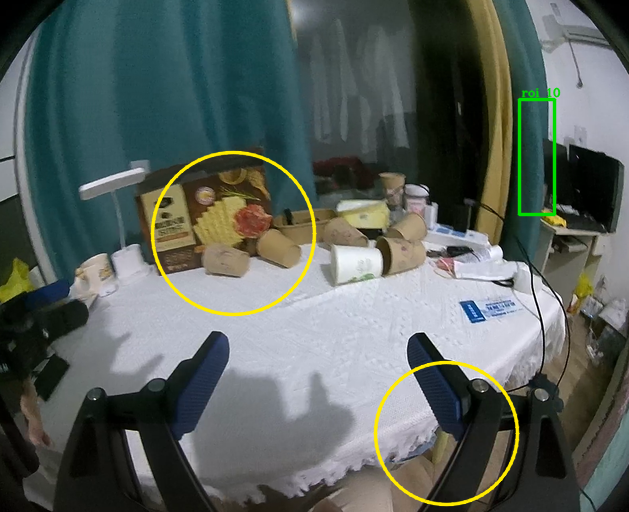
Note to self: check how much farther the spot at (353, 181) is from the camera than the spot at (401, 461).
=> 36.8 in
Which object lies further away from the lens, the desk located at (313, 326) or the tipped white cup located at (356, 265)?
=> the tipped white cup
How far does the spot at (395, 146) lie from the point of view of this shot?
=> 51.4 in
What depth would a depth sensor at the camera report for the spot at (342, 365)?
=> 11.2 in
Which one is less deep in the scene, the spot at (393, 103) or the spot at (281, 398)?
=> the spot at (281, 398)
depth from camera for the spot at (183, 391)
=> 2.5 in
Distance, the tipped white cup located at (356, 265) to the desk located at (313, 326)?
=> 5.2 in
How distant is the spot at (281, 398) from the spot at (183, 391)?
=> 8.6 in
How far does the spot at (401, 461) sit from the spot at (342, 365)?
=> 6.6 in
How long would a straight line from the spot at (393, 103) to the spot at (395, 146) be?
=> 10.6 in
